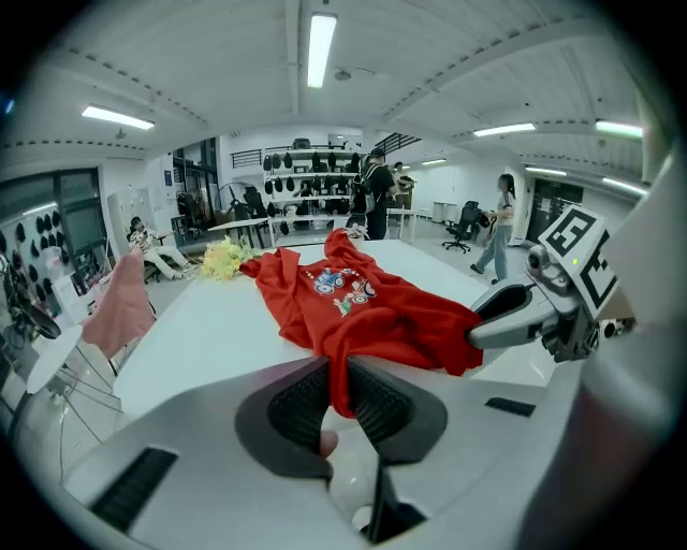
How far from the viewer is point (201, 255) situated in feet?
9.596

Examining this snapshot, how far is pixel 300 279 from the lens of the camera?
36.0 cm

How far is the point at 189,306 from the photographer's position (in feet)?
0.952

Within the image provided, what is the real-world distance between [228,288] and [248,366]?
9.93 inches

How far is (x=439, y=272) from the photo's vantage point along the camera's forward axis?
436mm

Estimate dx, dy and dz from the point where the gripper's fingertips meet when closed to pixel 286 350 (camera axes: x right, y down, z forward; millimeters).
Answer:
(-87, 57, 109)

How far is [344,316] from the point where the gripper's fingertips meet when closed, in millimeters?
162

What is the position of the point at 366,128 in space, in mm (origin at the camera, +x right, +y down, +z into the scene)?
(599, -3279, 2853)

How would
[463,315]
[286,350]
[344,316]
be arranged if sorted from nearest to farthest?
[463,315] → [286,350] → [344,316]

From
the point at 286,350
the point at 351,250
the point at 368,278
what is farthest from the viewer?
the point at 351,250

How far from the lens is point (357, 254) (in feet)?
1.379

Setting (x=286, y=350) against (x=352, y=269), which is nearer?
(x=286, y=350)

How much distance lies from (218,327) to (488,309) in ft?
1.381

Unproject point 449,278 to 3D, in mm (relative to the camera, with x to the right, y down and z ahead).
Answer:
(305, 10, 402)

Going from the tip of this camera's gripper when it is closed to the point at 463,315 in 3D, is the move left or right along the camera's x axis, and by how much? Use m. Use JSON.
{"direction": "right", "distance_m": 0.142}

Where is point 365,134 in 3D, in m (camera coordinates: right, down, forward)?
(0.580, -3.163, 2.948)

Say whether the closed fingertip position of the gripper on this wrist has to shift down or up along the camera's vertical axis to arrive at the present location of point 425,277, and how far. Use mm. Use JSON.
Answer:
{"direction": "up", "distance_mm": 47}

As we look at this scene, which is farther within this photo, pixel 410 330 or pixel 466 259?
pixel 466 259

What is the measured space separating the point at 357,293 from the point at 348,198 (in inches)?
118.48

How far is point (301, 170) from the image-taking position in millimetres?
2624

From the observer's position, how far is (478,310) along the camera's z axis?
0.164 metres

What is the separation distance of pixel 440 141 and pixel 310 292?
510.3 cm

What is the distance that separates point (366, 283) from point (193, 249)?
170.34 inches

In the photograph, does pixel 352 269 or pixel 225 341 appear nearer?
pixel 225 341

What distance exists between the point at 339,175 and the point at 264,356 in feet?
10.408

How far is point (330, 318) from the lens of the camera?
263 mm

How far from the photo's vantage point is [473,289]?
348 mm
